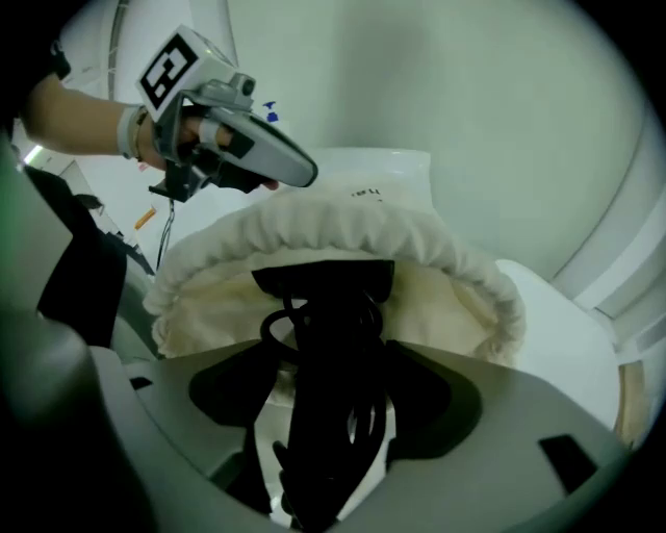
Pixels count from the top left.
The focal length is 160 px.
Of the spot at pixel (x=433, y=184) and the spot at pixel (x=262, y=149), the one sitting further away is the spot at pixel (x=433, y=184).
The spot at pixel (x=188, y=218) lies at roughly 50 centimetres from the camera.
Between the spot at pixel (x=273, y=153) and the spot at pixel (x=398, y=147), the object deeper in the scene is the spot at pixel (x=398, y=147).
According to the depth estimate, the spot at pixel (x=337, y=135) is 48 centimetres from the camera.
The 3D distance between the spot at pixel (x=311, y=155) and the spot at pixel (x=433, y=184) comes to 43 centimetres.
